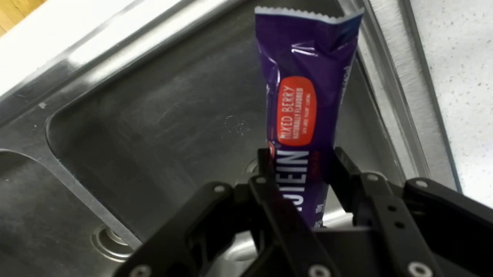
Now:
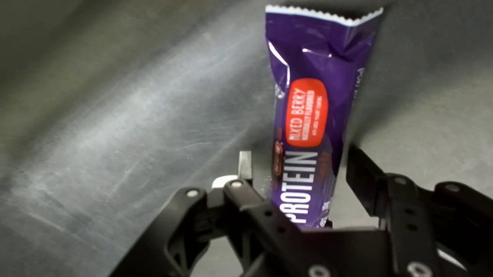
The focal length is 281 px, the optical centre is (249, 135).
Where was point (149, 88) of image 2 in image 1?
[182, 75]
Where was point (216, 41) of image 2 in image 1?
[210, 59]
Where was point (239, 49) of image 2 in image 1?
[218, 63]
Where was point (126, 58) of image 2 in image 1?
[175, 63]
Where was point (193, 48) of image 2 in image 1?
[201, 61]
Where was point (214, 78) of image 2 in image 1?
[208, 73]
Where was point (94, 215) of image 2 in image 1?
[144, 135]
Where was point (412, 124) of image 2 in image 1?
hidden
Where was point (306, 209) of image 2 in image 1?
hidden
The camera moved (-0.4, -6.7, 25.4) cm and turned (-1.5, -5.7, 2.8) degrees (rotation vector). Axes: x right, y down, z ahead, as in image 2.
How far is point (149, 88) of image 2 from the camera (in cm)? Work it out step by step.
In image 1: (182, 75)
Lens distortion: small
Without the rotation = (182, 75) rotated by (1.5, 5.7, -2.8) degrees = (208, 71)
Shift in x = 208 - 149 = 59 px
Pixels from centre = 208 - 249 = -41 px
Depth = (focal length · move right - pixels from centre · move ahead) / shift = (281 · (-0.4) - (-41) · 25.4) / 59 = (-112.4 - (-1041.4)) / 59 = 929 / 59 = 15.7 cm
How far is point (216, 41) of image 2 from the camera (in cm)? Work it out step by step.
In image 1: (210, 59)
Lens distortion: small
Without the rotation = (210, 59) rotated by (1.5, 5.7, -2.8) degrees = (234, 53)
Shift in x = 234 - 216 = 18 px
Pixels from centre = 234 - 249 = -15 px
Depth = (focal length · move right - pixels from centre · move ahead) / shift = (281 · (-0.4) - (-15) · 25.4) / 18 = (-112.4 - (-381)) / 18 = 268.6 / 18 = 14.9 cm
